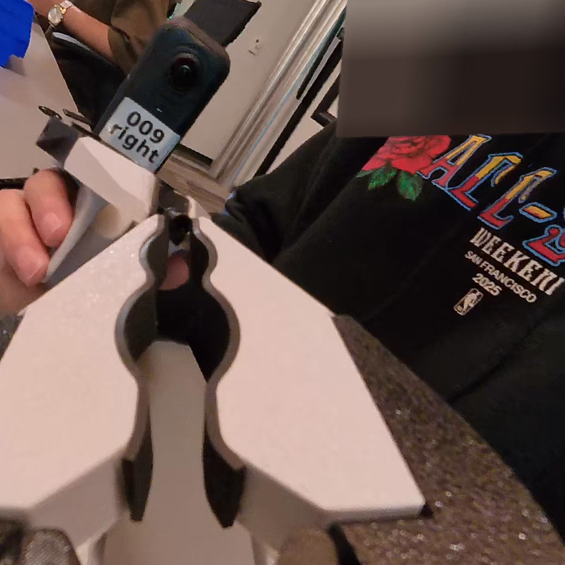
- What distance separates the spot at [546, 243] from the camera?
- Around 296 millimeters.
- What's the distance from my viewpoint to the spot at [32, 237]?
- Around 206 millimeters.
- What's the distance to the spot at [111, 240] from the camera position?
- Around 208 millimeters.
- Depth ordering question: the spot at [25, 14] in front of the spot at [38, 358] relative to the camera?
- No.
